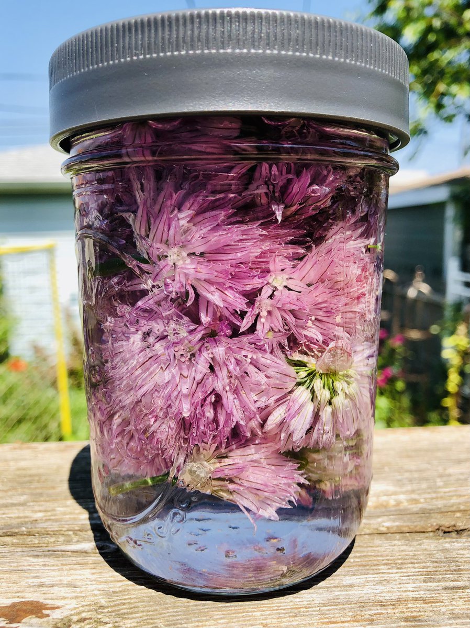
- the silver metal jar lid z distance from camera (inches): 6
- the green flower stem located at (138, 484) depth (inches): 7
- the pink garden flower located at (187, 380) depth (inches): 6
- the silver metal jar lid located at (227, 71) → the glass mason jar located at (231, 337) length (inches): 2
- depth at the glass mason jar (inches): 6
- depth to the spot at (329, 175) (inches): 6
